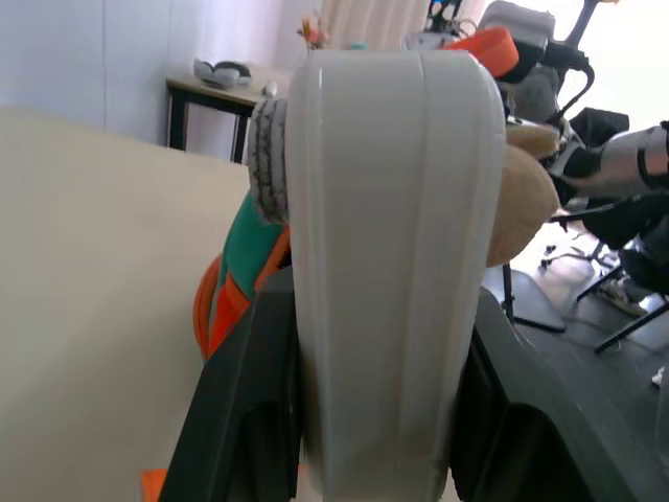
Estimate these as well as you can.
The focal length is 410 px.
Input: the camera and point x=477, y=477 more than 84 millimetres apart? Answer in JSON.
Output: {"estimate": false}
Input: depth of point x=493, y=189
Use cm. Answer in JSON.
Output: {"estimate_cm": 5.9}
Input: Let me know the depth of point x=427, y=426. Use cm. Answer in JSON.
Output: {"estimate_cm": 6.7}
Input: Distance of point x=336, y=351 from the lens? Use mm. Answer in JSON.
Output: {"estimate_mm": 63}
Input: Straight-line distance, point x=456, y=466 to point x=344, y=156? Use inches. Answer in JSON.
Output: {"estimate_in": 2.2}
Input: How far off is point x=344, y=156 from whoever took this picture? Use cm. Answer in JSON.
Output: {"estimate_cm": 5.8}
